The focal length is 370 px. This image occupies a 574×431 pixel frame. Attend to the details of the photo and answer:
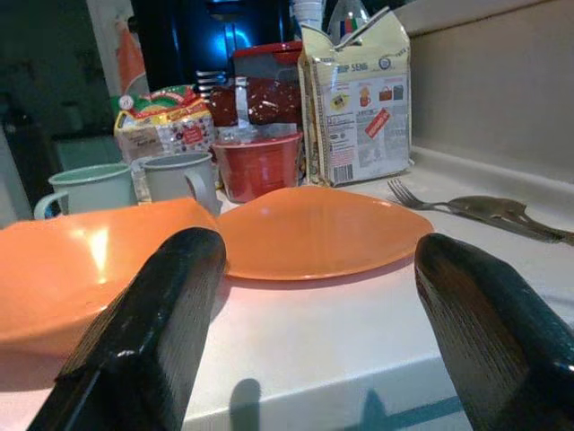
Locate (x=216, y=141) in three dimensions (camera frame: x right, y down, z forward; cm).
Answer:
(-11.3, -10.9, 55.5)

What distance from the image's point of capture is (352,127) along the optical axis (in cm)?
49.5

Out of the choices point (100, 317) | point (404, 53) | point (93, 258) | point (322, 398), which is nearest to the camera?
point (100, 317)

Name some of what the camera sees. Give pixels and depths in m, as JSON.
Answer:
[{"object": "orange bowl", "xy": [81, 261], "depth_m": 0.295}]

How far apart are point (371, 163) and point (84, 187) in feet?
1.175

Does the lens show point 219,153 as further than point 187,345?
Yes

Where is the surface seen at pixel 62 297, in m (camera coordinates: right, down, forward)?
(-0.170, 0.063, 0.269)

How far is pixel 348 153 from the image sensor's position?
1.652 ft

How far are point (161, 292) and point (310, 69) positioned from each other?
1.529ft

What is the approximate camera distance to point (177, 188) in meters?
0.397

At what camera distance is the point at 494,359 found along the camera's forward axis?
0.216 feet

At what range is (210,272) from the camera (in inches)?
3.56

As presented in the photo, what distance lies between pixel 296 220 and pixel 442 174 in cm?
23.2

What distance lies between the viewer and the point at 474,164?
0.446 meters

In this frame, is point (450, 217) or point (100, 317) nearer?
point (100, 317)

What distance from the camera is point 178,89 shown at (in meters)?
0.616

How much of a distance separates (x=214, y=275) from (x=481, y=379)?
0.210 feet

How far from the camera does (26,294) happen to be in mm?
254
